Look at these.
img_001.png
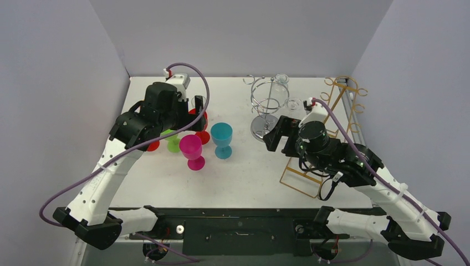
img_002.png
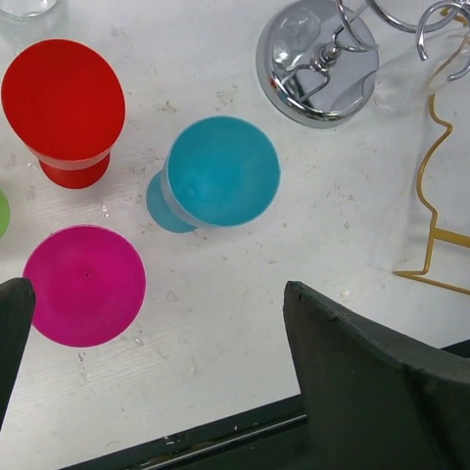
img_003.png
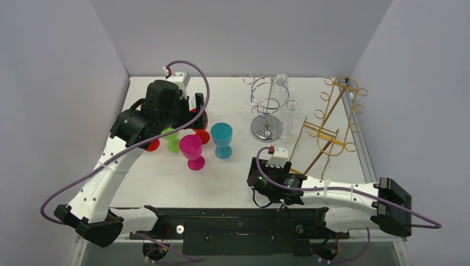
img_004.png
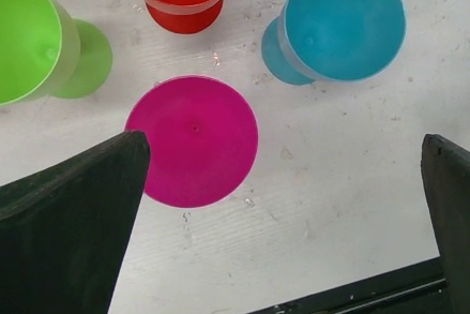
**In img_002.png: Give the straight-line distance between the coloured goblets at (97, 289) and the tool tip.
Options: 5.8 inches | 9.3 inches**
5.8 inches

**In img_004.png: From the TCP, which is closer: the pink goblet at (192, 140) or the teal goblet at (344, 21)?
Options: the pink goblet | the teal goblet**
the pink goblet

